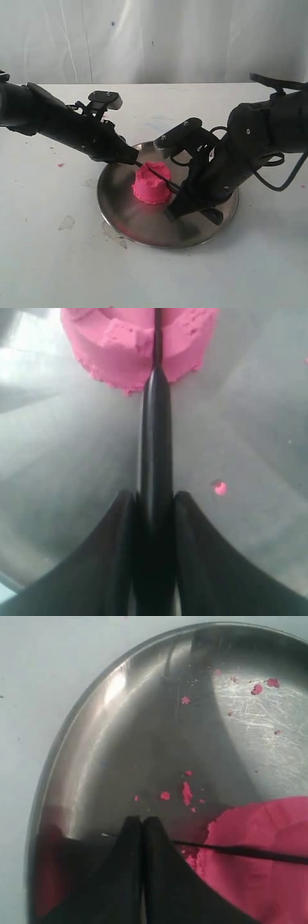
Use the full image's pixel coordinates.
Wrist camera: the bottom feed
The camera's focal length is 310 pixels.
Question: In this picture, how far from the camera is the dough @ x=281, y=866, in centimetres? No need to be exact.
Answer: 13 centimetres

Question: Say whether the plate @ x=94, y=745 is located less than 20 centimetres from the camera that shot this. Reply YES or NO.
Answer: YES

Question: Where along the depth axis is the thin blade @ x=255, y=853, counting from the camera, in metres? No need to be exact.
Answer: 0.13 metres

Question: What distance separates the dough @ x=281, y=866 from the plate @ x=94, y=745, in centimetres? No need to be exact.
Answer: 9 centimetres

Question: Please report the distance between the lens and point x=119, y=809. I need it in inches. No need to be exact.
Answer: 6 inches

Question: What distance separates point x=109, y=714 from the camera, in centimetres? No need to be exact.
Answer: 15 centimetres

